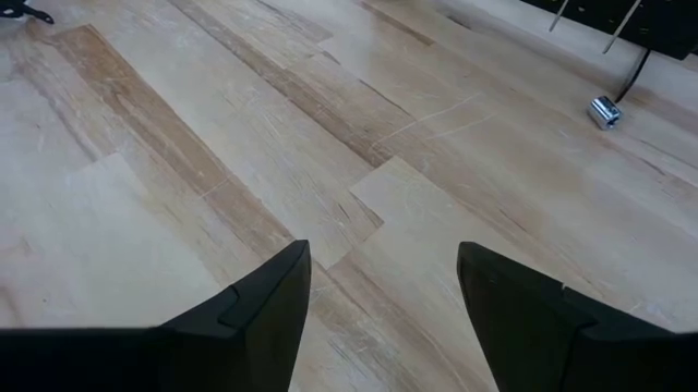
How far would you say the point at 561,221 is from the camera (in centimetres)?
21.1

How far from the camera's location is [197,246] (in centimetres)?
18.7

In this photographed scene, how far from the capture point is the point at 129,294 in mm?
170

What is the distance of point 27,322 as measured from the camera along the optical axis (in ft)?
0.523

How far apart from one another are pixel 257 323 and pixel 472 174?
0.640ft

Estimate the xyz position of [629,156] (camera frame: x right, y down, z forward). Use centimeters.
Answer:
(19.7, -2.9, 24.9)

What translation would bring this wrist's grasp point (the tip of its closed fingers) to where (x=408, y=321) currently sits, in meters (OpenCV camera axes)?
(0.016, 0.042, 0.061)

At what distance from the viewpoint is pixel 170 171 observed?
21.6 centimetres

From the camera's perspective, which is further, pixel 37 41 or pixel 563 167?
pixel 37 41

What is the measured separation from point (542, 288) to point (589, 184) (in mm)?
197

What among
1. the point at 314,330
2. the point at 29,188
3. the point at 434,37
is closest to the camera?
the point at 314,330

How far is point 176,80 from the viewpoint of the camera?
0.880ft

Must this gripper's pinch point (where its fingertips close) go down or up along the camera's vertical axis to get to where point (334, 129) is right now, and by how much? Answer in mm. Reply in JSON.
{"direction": "up", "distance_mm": 66}

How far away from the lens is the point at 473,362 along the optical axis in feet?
0.530

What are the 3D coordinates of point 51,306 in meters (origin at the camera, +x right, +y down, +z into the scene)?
(-0.142, 0.051, 0.164)

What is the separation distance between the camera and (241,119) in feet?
0.810

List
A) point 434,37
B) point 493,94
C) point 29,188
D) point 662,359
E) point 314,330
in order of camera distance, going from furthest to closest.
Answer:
point 434,37
point 493,94
point 29,188
point 314,330
point 662,359

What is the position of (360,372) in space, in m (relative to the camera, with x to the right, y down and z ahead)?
(0.003, 0.078, 0.156)

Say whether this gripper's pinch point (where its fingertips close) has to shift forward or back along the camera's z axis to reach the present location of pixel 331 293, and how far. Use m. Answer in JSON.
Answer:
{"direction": "forward", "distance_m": 0.067}

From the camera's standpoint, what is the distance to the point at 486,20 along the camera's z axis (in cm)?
35.4

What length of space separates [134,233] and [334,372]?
12.8cm

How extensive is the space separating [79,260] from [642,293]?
0.295 metres

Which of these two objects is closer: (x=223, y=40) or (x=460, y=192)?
(x=460, y=192)

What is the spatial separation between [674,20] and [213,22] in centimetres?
37.9

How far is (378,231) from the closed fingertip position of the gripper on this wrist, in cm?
9.1

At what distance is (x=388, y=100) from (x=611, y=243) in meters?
0.172

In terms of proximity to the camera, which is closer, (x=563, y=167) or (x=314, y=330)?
(x=314, y=330)
